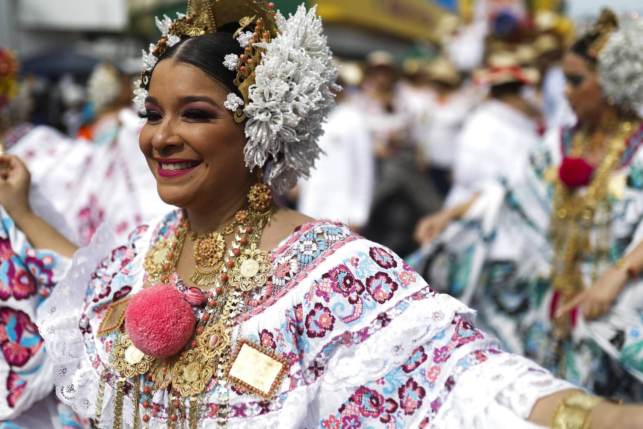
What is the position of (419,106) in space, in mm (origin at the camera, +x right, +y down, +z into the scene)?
(1690, -1864, 10638)

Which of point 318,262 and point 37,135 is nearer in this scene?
point 318,262

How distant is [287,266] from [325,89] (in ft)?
1.79

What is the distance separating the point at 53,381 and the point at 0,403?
472mm

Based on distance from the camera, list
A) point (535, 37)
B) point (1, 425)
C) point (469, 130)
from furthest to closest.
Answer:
point (535, 37) > point (469, 130) > point (1, 425)

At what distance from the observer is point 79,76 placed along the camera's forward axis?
43.7 feet

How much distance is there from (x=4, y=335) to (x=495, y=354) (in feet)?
5.46

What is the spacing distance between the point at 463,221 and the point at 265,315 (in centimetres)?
242

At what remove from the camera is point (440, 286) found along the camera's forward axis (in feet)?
12.7

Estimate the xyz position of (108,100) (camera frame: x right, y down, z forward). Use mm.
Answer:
(-2492, -1332, 7057)

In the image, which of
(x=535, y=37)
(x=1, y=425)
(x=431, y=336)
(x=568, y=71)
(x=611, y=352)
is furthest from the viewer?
(x=535, y=37)

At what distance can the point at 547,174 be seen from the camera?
3553 millimetres

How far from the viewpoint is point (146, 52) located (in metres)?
1.92

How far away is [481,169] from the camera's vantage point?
625cm

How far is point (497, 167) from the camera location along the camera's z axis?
6166mm

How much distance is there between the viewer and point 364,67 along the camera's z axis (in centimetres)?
1148

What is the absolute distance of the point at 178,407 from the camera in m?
1.65

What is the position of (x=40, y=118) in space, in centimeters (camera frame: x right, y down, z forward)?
(-519, -178, 1112)

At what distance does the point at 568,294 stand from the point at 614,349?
1.73 feet

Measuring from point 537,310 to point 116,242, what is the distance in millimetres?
2417

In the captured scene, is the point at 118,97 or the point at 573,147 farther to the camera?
the point at 118,97

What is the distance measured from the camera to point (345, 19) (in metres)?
16.2

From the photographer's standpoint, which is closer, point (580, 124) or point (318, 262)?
point (318, 262)
